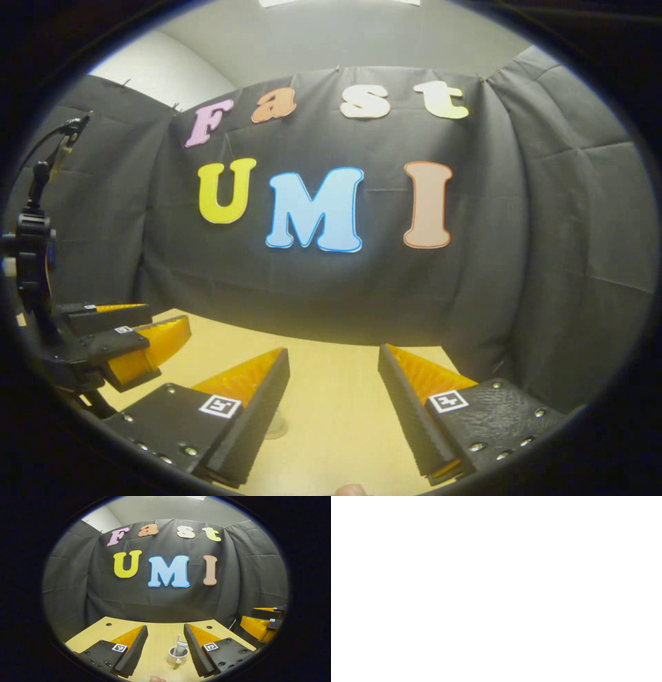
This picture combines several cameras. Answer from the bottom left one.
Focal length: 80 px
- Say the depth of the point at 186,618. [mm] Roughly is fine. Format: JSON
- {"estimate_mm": 712}
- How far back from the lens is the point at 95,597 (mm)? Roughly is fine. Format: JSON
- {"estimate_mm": 665}
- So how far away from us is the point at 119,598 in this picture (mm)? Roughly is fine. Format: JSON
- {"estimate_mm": 682}
